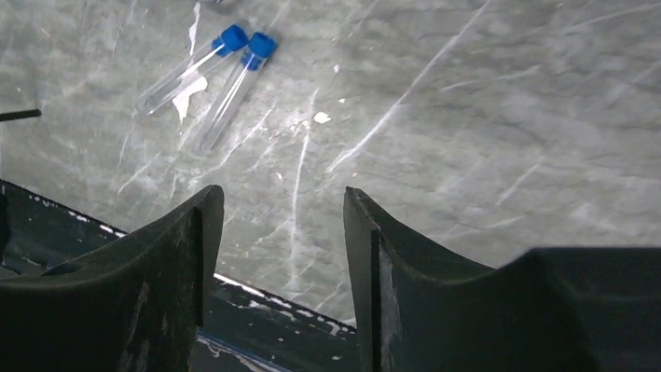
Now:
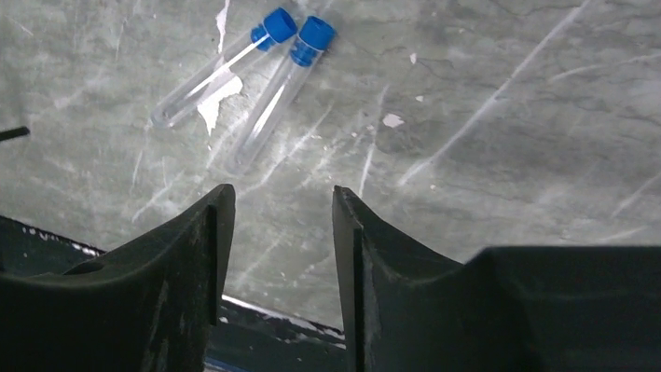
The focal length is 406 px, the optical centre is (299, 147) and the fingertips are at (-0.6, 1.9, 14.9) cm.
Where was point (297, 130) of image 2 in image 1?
[248, 122]
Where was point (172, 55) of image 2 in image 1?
[154, 57]
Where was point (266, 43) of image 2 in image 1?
[222, 51]
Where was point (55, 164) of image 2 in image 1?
[59, 142]
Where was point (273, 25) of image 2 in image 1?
[228, 37]
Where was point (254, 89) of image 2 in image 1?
[216, 87]
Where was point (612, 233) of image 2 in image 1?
[497, 220]
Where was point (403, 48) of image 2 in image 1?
[328, 59]
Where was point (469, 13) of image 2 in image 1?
[376, 35]
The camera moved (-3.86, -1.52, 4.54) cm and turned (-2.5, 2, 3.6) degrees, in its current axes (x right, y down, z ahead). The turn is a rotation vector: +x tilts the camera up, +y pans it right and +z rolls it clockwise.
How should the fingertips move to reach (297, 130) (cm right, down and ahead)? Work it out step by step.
Match in image 1: (248, 122)
Lens distortion: small
With the camera's turn undone = (248, 122) rotated by (2.5, -2, -3.6) degrees = (231, 108)
Parallax in x = 231 - 297 = -66 px
Pixels from centre = 231 - 299 = -68 px
Depth = (focal length * move right - pixels from centre * move ahead) / parallax = (406 * (-3.86) - (-68) * 4.54) / (-66) = (-1567.16 - (-308.72)) / (-66) = -1258.44 / (-66) = 19.1 cm
Right of the camera = (x - centre x) * depth / focal length = (297 - 299) * 19.1 / 406 = -0.1 cm
Down from the camera = (y - centre y) * depth / focal length = (130 - 147) * 19.1 / 406 = -0.8 cm
From the fingertips = (right, down, depth) - fingertips = (-0.1, -0.8, 19.1) - (-0.6, 1.9, 14.9) = (0.5, -2.7, 4.2) cm
If I closed now, would that point be between the fingertips? no
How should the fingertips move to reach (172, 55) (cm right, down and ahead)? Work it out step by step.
Match in image 1: (154, 57)
Lens distortion: small
With the camera's turn undone = (154, 57) rotated by (2.5, -2, -3.6) degrees = (130, 47)
Parallax in x = 130 - 172 = -42 px
Pixels from centre = 130 - 299 = -169 px
Depth = (focal length * move right - pixels from centre * move ahead) / parallax = (406 * (-3.86) - (-169) * 4.54) / (-42) = (-1567.16 - (-767.26)) / (-42) = -799.9 / (-42) = 19.0 cm
Right of the camera = (x - centre x) * depth / focal length = (172 - 299) * 19.0 / 406 = -5.9 cm
Down from the camera = (y - centre y) * depth / focal length = (55 - 147) * 19.0 / 406 = -4.3 cm
From the fingertips = (right, down, depth) - fingertips = (-5.9, -4.3, 19.0) - (-0.6, 1.9, 14.9) = (-5.3, -6.2, 4.1) cm
If I closed now, would that point be between the fingertips? no
